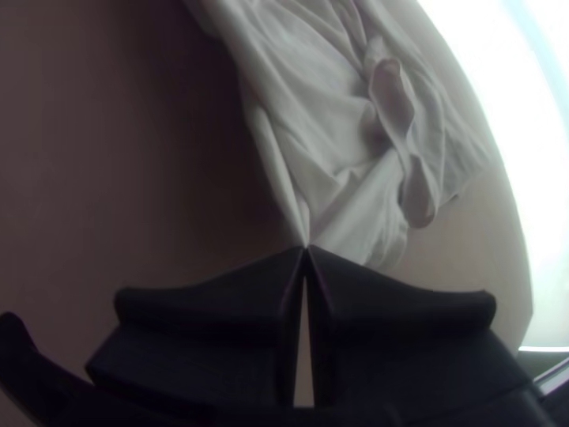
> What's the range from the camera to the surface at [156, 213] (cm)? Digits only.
15.0
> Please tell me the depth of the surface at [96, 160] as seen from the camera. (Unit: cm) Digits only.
13.7
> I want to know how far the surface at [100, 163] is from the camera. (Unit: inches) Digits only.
5.4
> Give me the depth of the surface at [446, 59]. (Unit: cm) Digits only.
32.1
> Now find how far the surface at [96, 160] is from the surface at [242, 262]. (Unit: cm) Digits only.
11.2
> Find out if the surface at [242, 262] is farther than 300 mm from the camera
no
